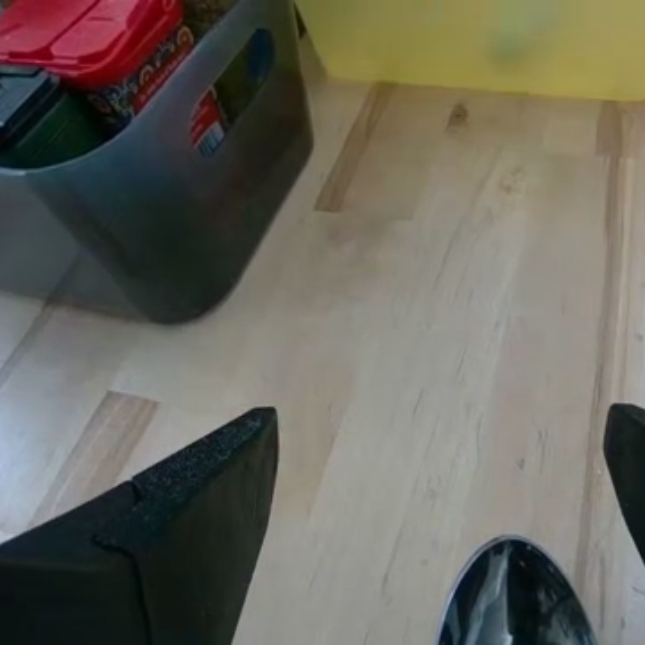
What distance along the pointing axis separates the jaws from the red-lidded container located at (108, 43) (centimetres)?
9.3 centimetres
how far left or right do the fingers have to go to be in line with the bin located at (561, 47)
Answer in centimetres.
6.2 centimetres to the right
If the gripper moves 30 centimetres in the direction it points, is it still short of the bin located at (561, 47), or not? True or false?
false
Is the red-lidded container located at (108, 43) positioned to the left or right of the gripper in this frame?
left
